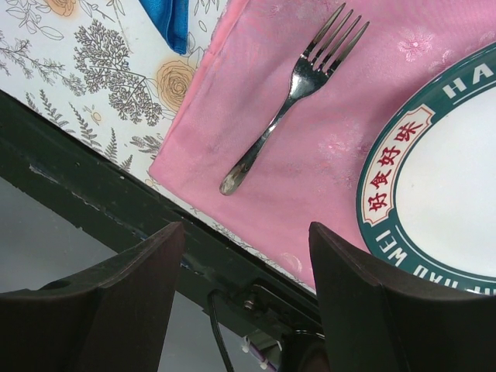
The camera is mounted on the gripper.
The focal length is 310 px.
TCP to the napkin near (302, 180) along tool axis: 7.4 cm
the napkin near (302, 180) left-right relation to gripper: Right
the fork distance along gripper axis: 9.4 cm
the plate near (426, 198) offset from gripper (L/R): Right: 12.2 cm
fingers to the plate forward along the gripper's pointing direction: 4.7 cm
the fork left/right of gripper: Right
